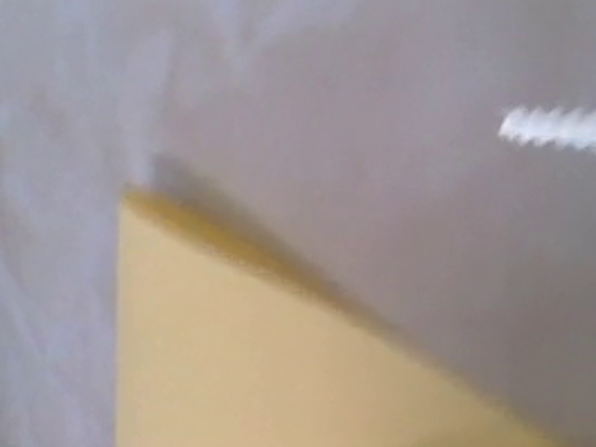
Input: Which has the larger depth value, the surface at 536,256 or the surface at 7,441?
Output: surface at 7,441
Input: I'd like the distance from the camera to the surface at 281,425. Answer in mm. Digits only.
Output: 93
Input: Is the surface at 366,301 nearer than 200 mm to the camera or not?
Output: yes
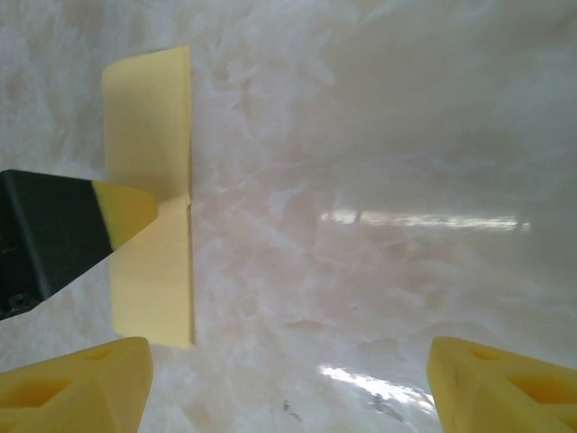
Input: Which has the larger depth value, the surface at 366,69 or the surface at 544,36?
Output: surface at 366,69
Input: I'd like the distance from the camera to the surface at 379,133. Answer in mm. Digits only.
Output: 147
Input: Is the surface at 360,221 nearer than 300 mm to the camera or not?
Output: yes
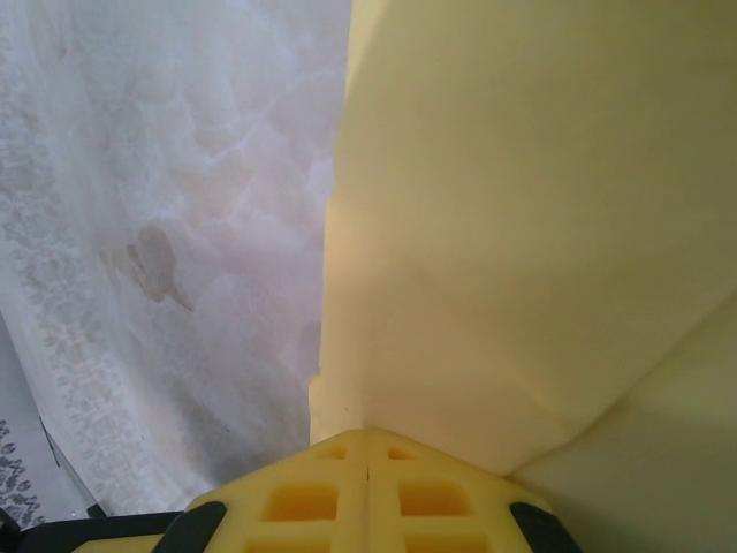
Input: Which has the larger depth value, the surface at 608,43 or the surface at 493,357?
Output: surface at 493,357
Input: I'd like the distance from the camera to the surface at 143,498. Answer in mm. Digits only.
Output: 272
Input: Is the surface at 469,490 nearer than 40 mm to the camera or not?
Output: no
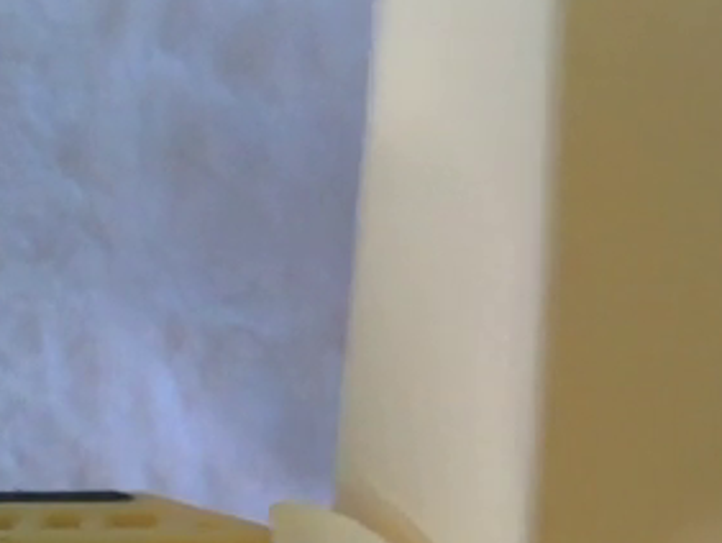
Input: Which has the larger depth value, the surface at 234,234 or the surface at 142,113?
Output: surface at 142,113
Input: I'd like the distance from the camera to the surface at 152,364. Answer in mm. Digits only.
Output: 300
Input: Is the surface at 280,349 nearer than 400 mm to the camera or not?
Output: yes
